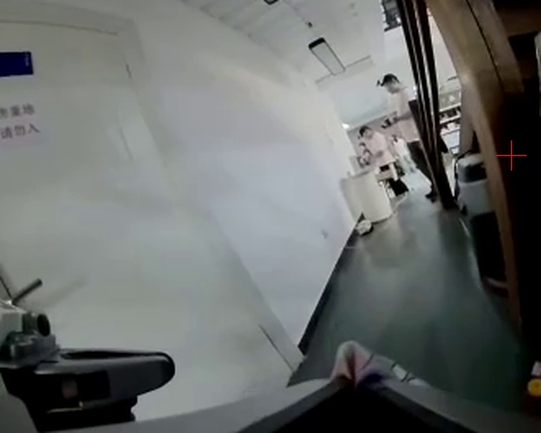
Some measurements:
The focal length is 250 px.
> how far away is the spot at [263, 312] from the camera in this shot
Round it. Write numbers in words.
One hundred twenty-six centimetres
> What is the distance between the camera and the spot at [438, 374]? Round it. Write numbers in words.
Sixty-nine centimetres
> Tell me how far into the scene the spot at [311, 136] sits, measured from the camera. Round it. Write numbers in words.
Three hundred one centimetres
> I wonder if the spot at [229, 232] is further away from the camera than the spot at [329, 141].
No
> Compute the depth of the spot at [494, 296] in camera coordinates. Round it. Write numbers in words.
Eighty-five centimetres
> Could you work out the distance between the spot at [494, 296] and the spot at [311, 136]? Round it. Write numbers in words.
Two hundred sixty-three centimetres
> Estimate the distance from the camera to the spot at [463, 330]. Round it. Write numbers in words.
Eighty centimetres
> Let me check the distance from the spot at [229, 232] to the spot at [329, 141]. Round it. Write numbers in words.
Two hundred eighty-three centimetres
